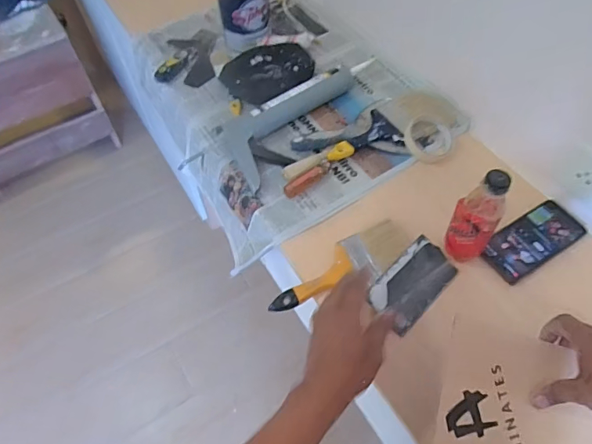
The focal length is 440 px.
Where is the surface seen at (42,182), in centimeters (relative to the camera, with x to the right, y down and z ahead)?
(-103.6, -16.3, 180.6)

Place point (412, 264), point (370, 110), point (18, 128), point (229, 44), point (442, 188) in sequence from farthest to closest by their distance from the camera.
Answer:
point (18, 128), point (229, 44), point (370, 110), point (442, 188), point (412, 264)

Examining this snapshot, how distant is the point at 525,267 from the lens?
0.67 metres

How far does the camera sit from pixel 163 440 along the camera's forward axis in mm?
1327

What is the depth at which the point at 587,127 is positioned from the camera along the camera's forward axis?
64.3cm

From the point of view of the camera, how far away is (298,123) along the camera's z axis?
0.84 meters

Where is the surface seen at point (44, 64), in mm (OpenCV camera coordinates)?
(-816, -511, 1432)

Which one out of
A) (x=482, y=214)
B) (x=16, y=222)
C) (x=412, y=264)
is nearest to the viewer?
(x=482, y=214)

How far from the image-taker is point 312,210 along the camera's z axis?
739mm

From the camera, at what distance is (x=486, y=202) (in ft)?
1.86

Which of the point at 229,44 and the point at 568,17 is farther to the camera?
the point at 229,44

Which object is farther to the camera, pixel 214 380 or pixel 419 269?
pixel 214 380

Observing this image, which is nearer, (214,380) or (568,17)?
(568,17)

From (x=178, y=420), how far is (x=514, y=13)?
1.34m

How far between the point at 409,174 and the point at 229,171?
31.7 cm

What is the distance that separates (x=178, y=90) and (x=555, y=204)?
2.357 ft

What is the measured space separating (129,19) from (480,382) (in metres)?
1.34

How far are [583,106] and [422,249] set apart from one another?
1.001 ft

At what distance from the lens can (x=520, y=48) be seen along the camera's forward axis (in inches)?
28.26

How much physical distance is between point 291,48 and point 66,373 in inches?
50.46

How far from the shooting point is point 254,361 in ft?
4.49

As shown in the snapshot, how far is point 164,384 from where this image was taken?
140.8 centimetres

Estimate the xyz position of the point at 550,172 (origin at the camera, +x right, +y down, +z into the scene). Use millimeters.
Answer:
(416, -81, 729)
